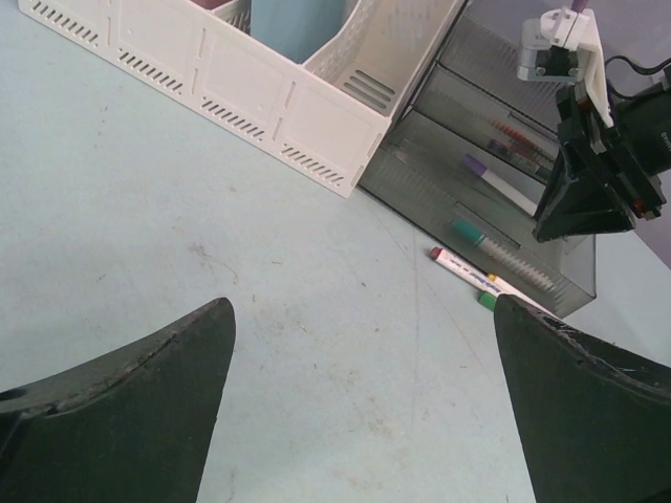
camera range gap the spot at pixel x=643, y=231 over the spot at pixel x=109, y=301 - 0.377 m.
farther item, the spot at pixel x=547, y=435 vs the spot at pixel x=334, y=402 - The spot at pixel x=334, y=402.
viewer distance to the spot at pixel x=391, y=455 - 0.279 m.
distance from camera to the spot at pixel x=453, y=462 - 0.291 m.
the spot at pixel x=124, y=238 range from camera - 0.306 m.
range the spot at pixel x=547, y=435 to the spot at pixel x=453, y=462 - 0.213 m.
